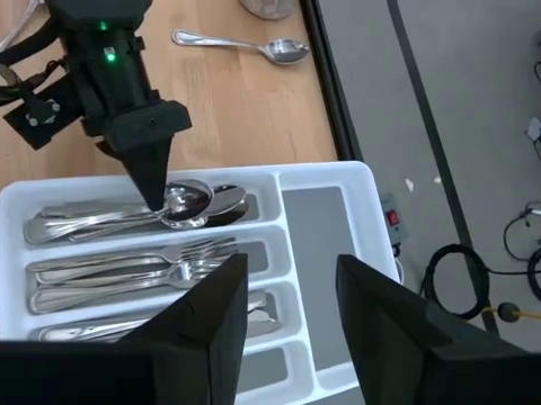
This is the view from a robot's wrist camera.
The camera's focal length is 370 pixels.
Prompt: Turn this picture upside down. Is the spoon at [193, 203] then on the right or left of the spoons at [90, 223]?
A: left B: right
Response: A: left

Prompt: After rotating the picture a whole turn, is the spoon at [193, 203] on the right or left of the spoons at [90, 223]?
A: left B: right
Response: B: right

